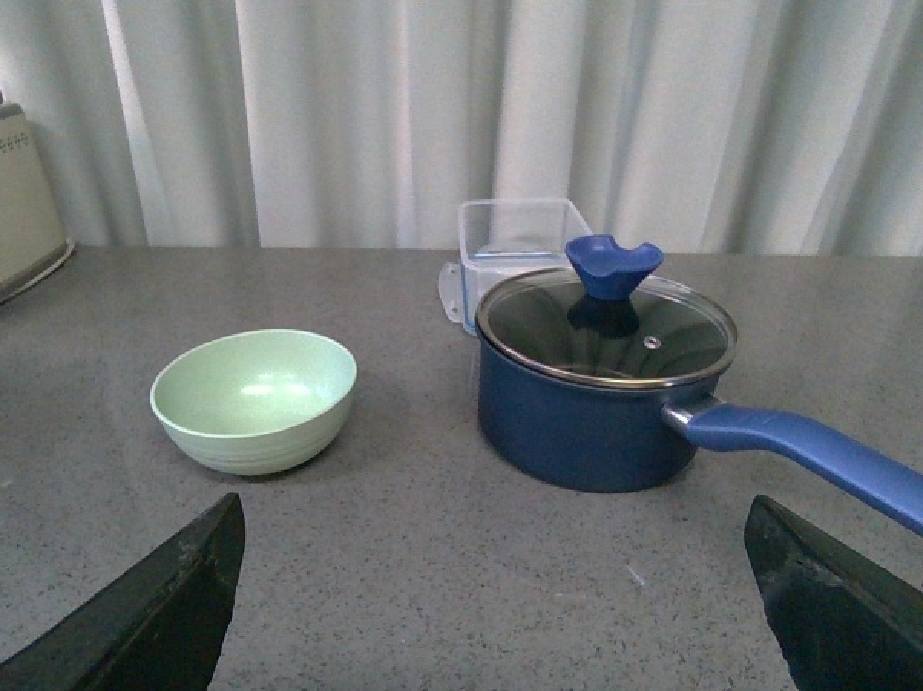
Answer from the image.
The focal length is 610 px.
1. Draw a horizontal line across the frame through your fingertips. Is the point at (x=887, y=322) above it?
Yes.
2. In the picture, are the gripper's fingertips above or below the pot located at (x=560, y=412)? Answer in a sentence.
The gripper's fingertips appear below the pot located at (x=560, y=412) in the picture.
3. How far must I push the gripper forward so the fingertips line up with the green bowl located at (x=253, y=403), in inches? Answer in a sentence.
To be level with the green bowl located at (x=253, y=403), the gripper must still advance 12.3 inches.
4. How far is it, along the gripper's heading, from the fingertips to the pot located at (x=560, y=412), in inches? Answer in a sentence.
The fingertips would draw level with the pot located at (x=560, y=412) after a forward move of 9.0 inches.
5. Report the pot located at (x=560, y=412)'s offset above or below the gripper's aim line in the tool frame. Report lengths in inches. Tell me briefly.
Shift 5.2 inches down.
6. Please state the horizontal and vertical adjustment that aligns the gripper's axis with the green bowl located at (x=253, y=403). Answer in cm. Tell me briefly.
The gripper should go 14.5 centimeters left and 18.1 centimeters down.
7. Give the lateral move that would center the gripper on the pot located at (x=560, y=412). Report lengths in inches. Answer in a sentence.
Compared with the fingertips, the pot located at (x=560, y=412) sits off to the side by 2.6 inches right.
